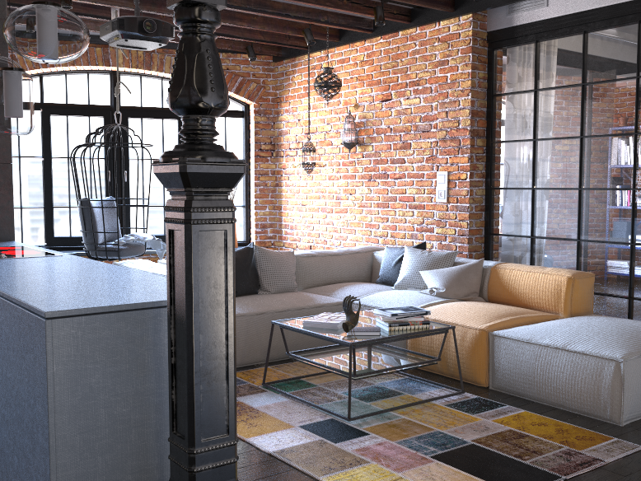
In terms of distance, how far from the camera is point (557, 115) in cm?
538

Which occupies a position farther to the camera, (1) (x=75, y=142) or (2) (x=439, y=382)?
(1) (x=75, y=142)

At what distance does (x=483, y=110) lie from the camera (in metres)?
5.90

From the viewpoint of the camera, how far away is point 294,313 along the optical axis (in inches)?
200

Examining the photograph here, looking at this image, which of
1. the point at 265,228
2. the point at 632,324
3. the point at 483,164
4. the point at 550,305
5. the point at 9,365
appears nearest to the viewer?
the point at 9,365

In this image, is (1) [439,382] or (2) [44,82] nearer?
(1) [439,382]

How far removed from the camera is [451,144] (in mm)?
5999

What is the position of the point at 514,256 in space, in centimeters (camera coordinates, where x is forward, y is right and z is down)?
(577, 155, 13)

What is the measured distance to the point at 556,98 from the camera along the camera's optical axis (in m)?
5.38

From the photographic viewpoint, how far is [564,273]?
4.79 metres

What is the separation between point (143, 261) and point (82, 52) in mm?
2131

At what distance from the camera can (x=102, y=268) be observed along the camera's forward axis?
127 inches

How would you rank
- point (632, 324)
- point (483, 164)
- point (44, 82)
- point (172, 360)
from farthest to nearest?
point (44, 82), point (483, 164), point (632, 324), point (172, 360)

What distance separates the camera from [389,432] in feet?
11.6

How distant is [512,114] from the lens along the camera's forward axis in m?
5.72

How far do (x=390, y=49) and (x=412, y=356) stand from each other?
331cm

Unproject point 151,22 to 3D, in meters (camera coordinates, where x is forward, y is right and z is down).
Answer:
(4.96, -1.13, -1.46)

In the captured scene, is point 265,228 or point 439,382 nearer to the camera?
point 439,382

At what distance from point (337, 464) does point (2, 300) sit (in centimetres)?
150

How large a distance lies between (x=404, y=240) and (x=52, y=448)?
4695 mm

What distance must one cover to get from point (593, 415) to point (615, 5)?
286 centimetres

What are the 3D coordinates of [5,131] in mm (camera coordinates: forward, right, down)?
(3782, -1594, -552)

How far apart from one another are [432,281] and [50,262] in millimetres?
2778
